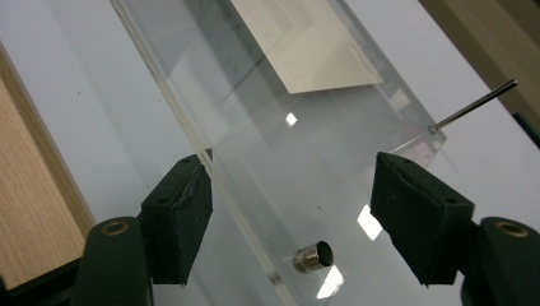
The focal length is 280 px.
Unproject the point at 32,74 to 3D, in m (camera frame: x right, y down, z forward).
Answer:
(-0.097, -0.032, 0.113)

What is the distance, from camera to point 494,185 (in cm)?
27.0

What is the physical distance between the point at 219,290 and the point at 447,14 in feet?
4.915

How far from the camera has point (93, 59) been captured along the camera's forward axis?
128 mm

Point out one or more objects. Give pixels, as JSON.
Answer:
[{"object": "short metal cylinder", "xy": [315, 255]}]

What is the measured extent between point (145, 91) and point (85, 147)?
3.9 centimetres

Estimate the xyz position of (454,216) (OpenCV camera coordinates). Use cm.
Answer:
(4.4, 1.5, 6.5)

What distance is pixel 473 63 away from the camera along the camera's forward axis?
3.944 ft

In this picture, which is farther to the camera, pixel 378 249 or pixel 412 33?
pixel 412 33

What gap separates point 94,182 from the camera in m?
0.106

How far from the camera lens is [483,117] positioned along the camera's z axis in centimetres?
33.7

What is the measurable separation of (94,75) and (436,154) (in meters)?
0.256

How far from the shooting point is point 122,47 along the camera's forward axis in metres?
0.138

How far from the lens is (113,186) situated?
4.28 inches

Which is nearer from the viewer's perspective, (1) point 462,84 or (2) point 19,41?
(2) point 19,41

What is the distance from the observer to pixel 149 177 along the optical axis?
11.7 centimetres

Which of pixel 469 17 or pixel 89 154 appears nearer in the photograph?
pixel 89 154

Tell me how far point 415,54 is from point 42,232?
0.367m
